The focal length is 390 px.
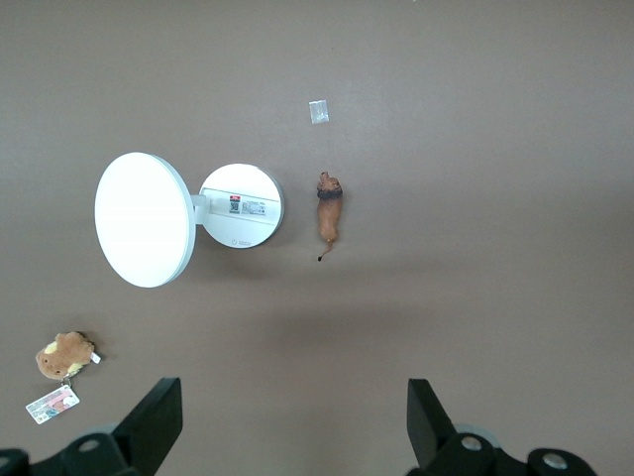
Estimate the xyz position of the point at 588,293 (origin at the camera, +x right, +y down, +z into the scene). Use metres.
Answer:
(0.397, 0.075, 0.563)

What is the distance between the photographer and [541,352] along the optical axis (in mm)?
579

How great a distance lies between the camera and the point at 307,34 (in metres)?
0.525

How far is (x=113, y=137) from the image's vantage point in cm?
55.7

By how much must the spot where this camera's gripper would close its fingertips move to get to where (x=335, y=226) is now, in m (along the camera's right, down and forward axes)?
(0.032, -0.084, 0.380)

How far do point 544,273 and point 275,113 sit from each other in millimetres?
454

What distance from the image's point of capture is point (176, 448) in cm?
63.0

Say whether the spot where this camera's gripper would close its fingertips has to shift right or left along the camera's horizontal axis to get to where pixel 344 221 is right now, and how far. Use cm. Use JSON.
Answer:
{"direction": "right", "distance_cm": 4.6}

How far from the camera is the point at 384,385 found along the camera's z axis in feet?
1.960

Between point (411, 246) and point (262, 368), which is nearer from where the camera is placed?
point (411, 246)

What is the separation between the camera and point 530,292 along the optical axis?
56.6cm

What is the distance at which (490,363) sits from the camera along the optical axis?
585 millimetres

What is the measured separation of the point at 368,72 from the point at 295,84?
4.00 inches

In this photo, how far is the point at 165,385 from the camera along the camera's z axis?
0.464 feet

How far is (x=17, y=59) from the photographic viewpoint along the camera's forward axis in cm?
54.6

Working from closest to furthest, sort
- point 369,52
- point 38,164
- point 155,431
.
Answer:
point 155,431
point 369,52
point 38,164

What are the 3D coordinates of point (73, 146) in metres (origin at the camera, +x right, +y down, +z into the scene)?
(-0.364, -0.142, 0.562)

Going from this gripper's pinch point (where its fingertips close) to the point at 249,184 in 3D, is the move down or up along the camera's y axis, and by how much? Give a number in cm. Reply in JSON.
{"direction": "up", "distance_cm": 14.1}

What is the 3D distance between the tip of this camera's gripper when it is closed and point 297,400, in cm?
48.2

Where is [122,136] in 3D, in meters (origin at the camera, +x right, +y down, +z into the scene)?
(-0.289, -0.155, 0.557)

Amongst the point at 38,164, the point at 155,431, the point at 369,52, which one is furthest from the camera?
the point at 38,164

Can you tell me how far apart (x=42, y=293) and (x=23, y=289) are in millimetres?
30

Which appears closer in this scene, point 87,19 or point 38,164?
point 87,19

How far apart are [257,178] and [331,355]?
0.291 m

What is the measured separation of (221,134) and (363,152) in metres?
0.205

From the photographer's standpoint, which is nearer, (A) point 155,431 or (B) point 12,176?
(A) point 155,431

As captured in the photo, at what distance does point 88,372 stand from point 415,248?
0.555 meters
